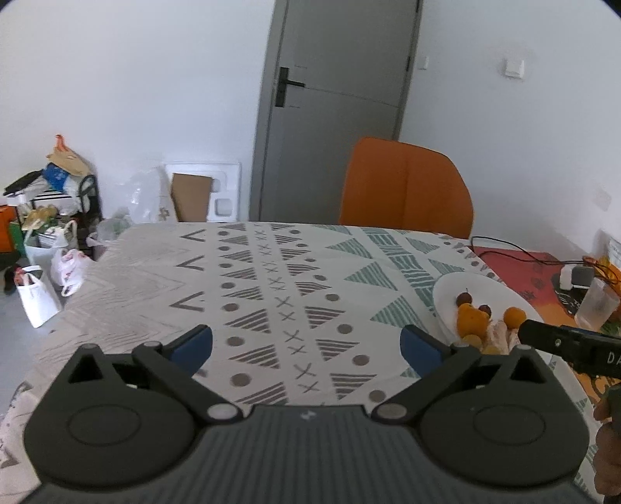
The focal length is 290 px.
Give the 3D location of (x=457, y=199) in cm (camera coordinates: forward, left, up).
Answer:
(83.0, -48.2, 19.0)

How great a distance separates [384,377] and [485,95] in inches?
50.62

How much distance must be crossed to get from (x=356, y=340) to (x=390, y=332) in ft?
0.154

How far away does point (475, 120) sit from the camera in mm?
1034

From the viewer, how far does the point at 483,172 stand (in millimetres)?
1036

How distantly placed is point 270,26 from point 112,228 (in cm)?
141.7

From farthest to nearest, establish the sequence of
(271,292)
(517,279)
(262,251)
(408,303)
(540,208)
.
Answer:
(540,208), (517,279), (262,251), (408,303), (271,292)

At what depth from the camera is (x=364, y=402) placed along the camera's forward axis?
0.806ft

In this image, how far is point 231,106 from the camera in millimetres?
1402

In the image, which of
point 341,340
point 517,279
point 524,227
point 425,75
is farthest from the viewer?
point 425,75

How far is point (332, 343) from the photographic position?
0.307 meters

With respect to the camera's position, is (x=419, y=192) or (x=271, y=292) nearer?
(x=271, y=292)

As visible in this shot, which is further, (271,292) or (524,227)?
(524,227)

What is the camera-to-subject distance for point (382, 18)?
1238 millimetres

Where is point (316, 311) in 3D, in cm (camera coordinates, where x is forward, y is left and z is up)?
(34.1, -1.1, -6.3)

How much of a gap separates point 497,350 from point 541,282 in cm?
40.8

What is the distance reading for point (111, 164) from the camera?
137.9 cm

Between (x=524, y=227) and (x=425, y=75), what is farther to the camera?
(x=425, y=75)

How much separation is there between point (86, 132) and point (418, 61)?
6.755 ft

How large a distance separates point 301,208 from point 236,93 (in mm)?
822

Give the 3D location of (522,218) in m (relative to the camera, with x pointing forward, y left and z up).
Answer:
(0.853, -0.800, 0.152)

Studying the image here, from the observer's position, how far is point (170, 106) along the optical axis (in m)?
1.314

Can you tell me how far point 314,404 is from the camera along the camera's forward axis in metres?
0.239
